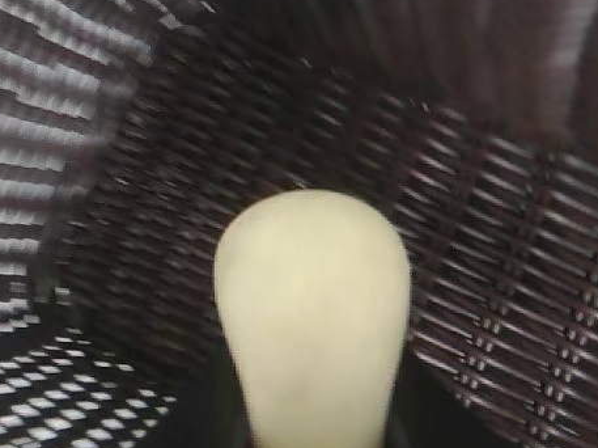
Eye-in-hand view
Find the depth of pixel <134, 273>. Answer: approx. 23.6 centimetres
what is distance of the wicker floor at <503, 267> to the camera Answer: approx. 20.2 centimetres
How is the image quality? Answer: Somewhat blurry and dim.
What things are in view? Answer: A dark woven container and a pale rounded object.
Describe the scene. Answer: The view looks down into a dark brown woven basket or similar wicker container. A smooth, pale cream rounded shape extends up from the bottom edge of the photo. Light shows through the gaps in the weave on the left.
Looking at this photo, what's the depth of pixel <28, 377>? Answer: approx. 22.3 centimetres
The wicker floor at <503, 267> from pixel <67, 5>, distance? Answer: approx. 16.2 centimetres
